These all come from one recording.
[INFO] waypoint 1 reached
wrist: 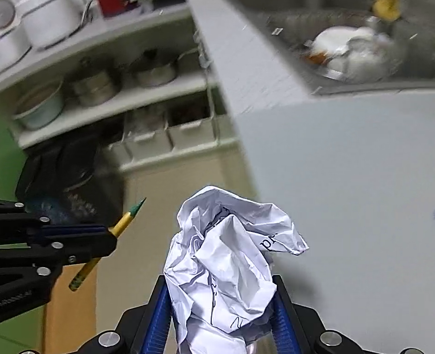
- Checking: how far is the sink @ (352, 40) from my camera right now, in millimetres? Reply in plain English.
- It's roughly 377 mm from the lens.
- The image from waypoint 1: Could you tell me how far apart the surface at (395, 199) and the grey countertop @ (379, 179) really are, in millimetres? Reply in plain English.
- I get 22 mm.
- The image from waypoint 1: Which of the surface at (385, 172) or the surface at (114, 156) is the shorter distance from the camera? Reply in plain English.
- The surface at (385, 172) is in front.
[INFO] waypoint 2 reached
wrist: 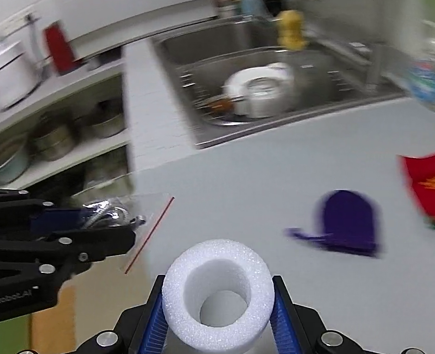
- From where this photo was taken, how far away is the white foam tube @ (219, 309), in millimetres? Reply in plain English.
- Approximately 219 mm.
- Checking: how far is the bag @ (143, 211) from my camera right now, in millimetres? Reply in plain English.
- The bag @ (143, 211) sits about 193 mm away.
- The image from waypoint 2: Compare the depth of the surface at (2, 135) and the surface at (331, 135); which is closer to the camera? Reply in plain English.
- the surface at (331, 135)
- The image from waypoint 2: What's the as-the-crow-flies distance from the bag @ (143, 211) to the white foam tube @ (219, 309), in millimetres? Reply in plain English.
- Approximately 105 mm.
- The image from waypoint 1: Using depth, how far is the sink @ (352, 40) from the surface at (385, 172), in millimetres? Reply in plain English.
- Looks like 279 mm.
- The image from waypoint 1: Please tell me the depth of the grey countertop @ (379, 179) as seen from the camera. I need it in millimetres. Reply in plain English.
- The grey countertop @ (379, 179) sits about 208 mm away.
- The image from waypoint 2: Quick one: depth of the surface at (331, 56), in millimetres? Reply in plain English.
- Roughly 586 mm.
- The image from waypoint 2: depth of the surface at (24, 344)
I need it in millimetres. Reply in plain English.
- I'd estimate 906 mm.
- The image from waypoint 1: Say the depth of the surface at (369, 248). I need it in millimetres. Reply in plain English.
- Around 171 mm.
